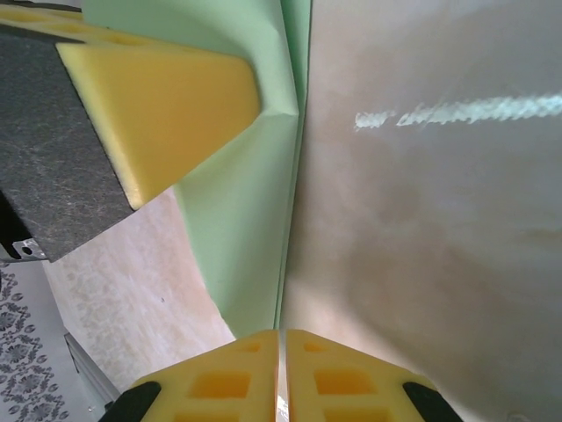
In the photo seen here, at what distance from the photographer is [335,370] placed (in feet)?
0.229

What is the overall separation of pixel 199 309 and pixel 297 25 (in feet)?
0.438

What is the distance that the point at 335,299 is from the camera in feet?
0.331

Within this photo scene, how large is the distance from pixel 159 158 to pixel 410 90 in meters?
0.053

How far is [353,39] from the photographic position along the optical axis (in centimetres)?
7.4

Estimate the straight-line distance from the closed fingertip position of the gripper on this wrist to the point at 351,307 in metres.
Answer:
0.022

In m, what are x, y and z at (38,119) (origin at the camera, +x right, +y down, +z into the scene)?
(-0.043, -0.017, 0.061)

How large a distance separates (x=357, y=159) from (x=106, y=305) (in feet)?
0.950

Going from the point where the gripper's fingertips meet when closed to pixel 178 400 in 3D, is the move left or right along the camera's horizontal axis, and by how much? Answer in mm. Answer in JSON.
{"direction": "left", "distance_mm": 18}

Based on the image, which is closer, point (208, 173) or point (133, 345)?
point (208, 173)

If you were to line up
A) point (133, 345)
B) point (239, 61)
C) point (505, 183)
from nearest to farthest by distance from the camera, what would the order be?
point (505, 183)
point (239, 61)
point (133, 345)

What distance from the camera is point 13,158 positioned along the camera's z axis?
6.5cm

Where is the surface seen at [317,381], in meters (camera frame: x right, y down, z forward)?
(0.007, 0.033, 0.069)

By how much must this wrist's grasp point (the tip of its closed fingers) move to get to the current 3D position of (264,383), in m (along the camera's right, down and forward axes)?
(-0.004, -0.004, -0.030)

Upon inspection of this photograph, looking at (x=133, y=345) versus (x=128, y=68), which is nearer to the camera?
(x=128, y=68)

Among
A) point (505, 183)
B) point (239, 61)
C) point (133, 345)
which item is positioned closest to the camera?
point (505, 183)

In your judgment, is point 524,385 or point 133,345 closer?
point 524,385

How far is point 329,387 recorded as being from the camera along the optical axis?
71 millimetres

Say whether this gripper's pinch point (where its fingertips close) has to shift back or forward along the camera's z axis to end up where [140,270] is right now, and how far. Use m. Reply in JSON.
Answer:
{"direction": "forward", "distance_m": 0.118}

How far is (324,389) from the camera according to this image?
0.233ft

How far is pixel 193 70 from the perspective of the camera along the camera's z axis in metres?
0.073

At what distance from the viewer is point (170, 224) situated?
163 millimetres

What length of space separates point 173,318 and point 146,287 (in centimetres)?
3.1

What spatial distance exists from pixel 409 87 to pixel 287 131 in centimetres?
3.2

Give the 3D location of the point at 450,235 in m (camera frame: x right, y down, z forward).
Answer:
(0.035, 0.004, 0.072)

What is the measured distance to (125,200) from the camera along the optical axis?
0.230ft
